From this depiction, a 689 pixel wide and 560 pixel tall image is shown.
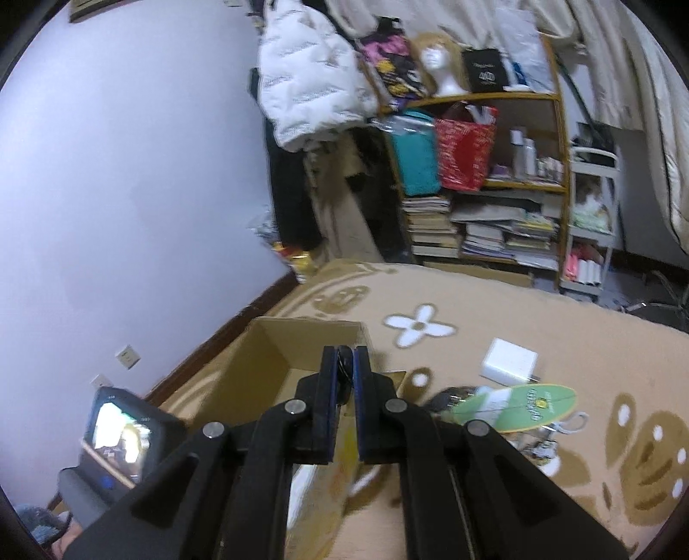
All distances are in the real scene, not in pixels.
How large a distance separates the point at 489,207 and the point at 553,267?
0.36 metres

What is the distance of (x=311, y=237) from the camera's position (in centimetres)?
114.1

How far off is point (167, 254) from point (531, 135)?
62.01 inches

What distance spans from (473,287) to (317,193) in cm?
80.5

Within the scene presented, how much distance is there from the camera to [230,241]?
1135 millimetres

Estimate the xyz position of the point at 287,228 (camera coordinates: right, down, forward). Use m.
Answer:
(-0.247, -0.243, 1.103)

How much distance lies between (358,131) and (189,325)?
3.764 ft

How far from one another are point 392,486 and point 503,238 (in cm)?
99.9

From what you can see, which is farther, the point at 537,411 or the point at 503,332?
the point at 503,332

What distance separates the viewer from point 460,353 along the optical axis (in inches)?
12.71

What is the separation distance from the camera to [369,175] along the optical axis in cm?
111.8

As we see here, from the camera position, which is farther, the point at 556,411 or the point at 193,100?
the point at 193,100

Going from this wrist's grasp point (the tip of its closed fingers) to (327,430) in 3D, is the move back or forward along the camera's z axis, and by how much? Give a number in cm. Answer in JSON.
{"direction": "back", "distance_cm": 5.7}

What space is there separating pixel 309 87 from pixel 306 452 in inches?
34.85

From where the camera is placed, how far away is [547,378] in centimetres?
24.3

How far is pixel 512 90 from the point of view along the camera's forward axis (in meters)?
0.55

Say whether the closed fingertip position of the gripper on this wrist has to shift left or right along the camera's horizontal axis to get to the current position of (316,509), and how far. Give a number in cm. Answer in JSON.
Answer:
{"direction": "left", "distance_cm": 2.4}

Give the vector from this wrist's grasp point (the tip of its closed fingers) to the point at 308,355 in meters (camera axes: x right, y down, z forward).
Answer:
(-0.047, 0.055, 0.205)

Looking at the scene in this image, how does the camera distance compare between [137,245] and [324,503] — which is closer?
[324,503]

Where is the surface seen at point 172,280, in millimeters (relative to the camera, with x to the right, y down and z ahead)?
(-740, -22, 970)

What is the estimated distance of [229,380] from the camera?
267mm

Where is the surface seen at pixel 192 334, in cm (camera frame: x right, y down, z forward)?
(-71.0, 23.2, 108.1)

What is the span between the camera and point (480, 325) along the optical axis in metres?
0.35

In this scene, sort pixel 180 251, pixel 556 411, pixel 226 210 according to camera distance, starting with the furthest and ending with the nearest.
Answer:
pixel 226 210, pixel 180 251, pixel 556 411

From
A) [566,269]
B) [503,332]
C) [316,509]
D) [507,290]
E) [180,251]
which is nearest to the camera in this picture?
[316,509]

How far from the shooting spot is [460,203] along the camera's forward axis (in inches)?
38.31

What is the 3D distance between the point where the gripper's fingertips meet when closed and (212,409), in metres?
0.20
